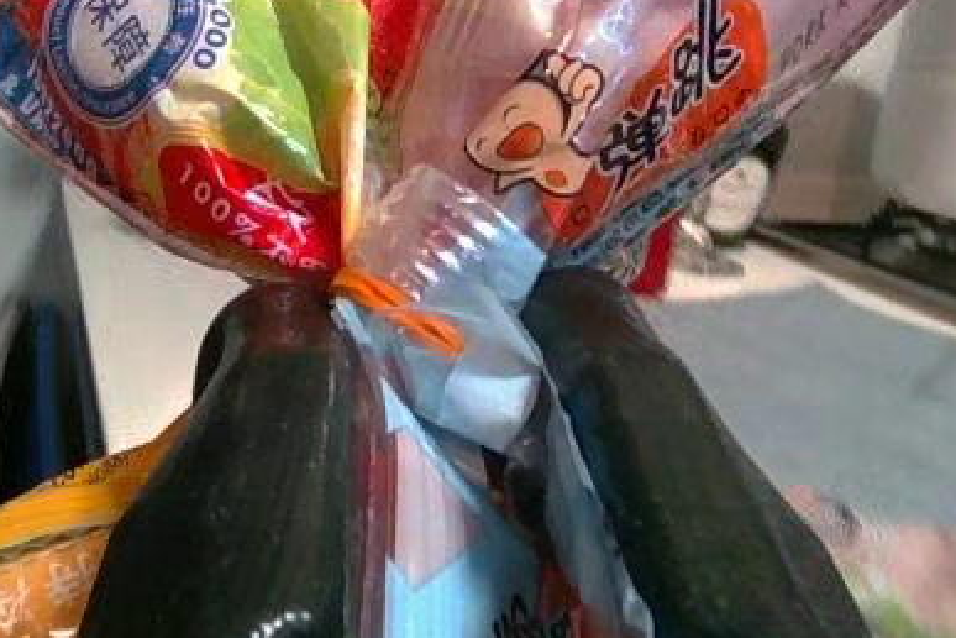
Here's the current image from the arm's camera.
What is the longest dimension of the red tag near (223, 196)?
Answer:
2cm
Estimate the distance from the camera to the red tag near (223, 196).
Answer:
9cm
